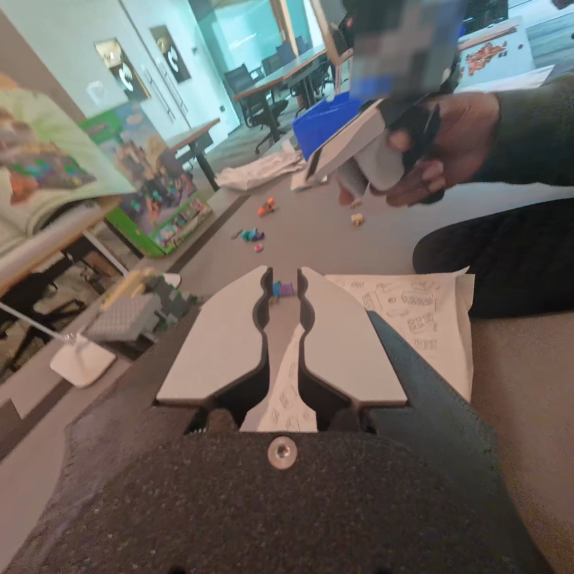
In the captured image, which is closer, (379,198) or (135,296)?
(135,296)

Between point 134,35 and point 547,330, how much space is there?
20.637ft

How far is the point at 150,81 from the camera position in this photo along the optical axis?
168.93 inches

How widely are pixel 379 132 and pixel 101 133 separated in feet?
1.75

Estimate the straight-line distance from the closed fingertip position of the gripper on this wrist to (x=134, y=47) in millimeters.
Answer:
6110

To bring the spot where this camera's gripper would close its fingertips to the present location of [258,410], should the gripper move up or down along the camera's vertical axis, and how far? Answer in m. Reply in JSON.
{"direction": "down", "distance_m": 0.129}

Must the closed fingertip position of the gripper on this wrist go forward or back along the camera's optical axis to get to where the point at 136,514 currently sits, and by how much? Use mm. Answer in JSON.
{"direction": "back", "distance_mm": 103}

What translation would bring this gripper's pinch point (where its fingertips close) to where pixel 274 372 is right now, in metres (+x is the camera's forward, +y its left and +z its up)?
(0.113, 0.012, -0.100)

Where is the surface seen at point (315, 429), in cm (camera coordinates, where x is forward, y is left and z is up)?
(19.7, -2.3, -11.7)

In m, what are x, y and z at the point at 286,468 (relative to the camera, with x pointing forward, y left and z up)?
(0.048, 0.000, -0.036)

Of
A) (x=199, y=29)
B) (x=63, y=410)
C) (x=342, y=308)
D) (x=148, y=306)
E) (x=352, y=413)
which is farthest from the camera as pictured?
(x=199, y=29)

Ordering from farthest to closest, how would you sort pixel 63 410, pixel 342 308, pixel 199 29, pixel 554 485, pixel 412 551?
pixel 199 29 → pixel 63 410 → pixel 554 485 → pixel 342 308 → pixel 412 551

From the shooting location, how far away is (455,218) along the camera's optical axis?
31.2 cm

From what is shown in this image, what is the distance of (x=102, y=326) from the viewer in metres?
0.26

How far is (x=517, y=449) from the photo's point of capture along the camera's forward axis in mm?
154

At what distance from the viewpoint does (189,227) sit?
1.972 ft

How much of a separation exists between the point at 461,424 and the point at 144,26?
6.48 m

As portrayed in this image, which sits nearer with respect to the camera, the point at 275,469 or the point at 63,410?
the point at 275,469

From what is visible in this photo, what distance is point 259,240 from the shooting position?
18.10 inches

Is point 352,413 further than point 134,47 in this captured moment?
No

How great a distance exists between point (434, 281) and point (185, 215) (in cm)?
56.0

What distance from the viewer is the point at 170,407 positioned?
0.200ft

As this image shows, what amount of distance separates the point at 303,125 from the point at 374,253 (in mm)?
436

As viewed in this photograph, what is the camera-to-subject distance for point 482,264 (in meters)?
0.23

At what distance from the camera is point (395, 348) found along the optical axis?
3.10 inches

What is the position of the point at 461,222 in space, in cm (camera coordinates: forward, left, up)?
(27.9, -20.2, 7.5)

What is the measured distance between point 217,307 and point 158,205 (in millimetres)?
552
